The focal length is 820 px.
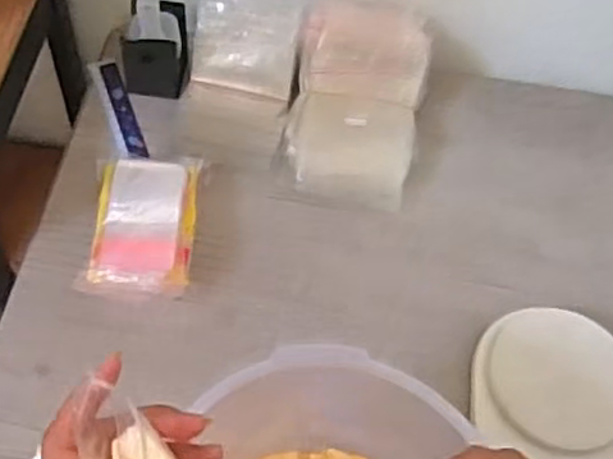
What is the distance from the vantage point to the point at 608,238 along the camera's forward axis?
771mm

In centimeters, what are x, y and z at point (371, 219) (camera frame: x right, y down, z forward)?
(5.6, -1.1, 74.4)

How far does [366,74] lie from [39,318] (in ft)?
1.221

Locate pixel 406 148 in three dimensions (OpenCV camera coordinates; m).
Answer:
(0.091, -0.078, 0.772)

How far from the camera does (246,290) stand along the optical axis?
2.329 ft

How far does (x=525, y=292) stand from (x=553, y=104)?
8.71 inches

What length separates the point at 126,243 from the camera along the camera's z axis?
0.679 metres

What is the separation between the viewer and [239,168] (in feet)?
2.509

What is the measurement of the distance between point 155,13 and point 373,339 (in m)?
0.339

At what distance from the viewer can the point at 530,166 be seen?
808 millimetres

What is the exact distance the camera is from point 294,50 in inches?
30.84

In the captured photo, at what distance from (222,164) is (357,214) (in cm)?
13.6

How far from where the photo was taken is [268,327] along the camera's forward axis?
0.705 m

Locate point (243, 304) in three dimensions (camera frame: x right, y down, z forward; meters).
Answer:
(-0.056, 0.063, 0.706)

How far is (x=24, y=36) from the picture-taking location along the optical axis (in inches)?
28.36

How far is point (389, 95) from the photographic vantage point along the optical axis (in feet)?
2.535

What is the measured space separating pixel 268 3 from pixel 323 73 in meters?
0.087

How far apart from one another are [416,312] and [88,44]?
0.453 meters
